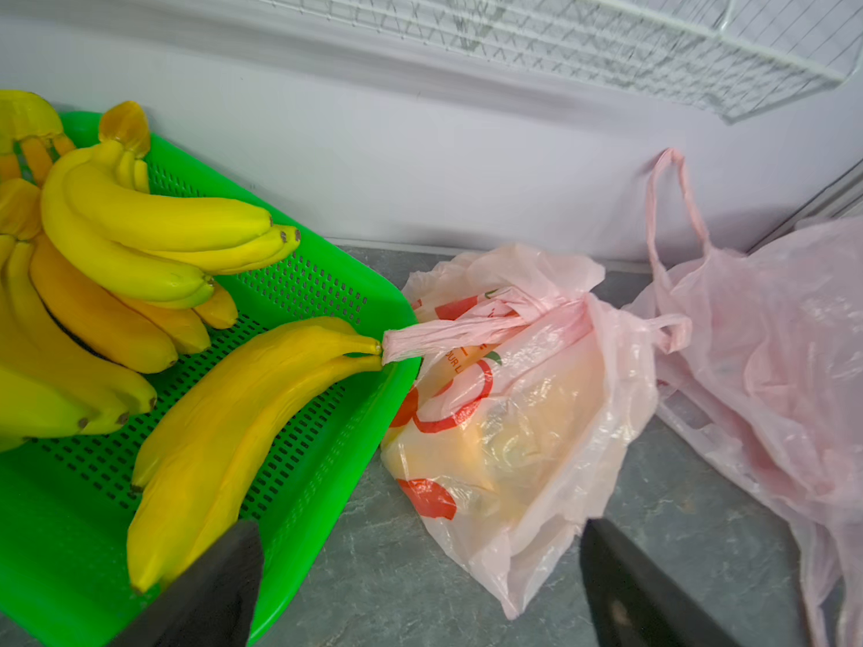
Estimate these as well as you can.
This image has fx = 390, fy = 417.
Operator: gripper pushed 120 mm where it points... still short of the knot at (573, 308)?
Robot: yes
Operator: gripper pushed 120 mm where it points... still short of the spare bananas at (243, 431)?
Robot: yes
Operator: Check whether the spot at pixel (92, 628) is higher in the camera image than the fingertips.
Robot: no
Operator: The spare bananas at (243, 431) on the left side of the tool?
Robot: yes
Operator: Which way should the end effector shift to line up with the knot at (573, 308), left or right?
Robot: right
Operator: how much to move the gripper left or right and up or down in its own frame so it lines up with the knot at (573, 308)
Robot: right by 120 mm, then down by 33 mm
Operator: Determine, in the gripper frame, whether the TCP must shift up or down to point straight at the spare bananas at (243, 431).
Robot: down
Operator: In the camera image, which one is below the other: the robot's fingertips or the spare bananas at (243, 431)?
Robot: the robot's fingertips
